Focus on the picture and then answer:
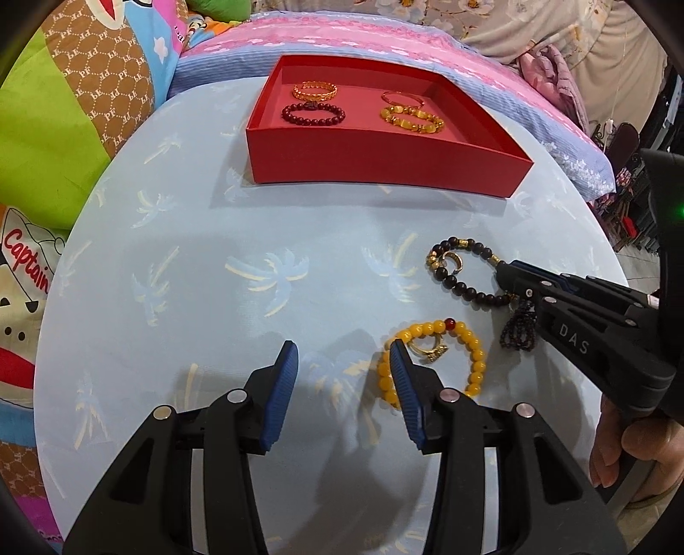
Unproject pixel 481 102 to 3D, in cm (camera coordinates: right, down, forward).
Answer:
(28.9, -36.4, 40.0)

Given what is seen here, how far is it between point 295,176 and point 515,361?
20.6cm

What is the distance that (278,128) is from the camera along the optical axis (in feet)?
0.479

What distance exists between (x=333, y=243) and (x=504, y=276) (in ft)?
0.403

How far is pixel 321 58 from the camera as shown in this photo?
0.269 metres

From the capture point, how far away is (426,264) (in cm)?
17.0

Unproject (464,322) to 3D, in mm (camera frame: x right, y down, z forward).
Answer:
(78, 29, 153)

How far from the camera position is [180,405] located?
4.29 inches

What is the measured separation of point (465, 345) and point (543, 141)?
62.1 centimetres

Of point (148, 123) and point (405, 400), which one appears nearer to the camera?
point (405, 400)

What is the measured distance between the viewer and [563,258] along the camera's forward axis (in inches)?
7.78

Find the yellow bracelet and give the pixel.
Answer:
[431, 359]

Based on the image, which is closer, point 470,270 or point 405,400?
point 405,400

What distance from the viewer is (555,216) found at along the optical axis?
0.749 feet

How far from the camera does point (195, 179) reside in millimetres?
186

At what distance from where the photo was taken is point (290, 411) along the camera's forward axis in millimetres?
118

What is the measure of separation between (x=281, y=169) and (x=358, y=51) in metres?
0.374

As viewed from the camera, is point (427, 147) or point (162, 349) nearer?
point (162, 349)
